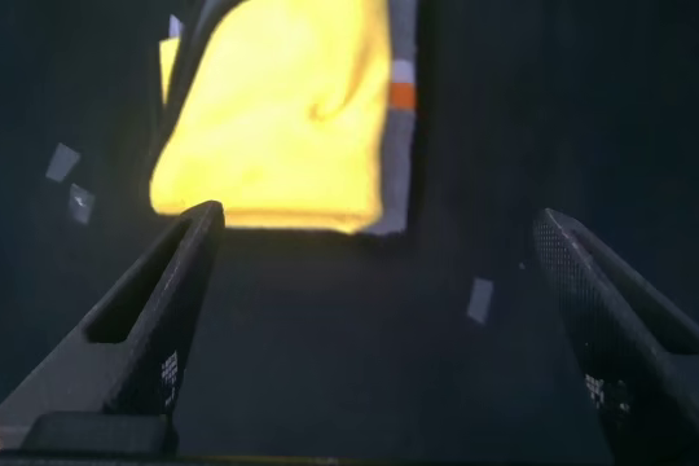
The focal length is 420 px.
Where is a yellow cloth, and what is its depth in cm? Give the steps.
Pixel: (272, 150)
Endpoints: (184, 106), (384, 117)
Size in the image = sqrt((384 - 184)^2 + (117 - 106)^2) = 200 px
Real size ≈ 12.0 cm
Distance from the camera = focal length * real size / size in the image = 420 * 12.0 / 200 = 25.2 cm
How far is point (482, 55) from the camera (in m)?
0.313
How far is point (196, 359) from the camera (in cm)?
31.8
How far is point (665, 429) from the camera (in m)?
0.071
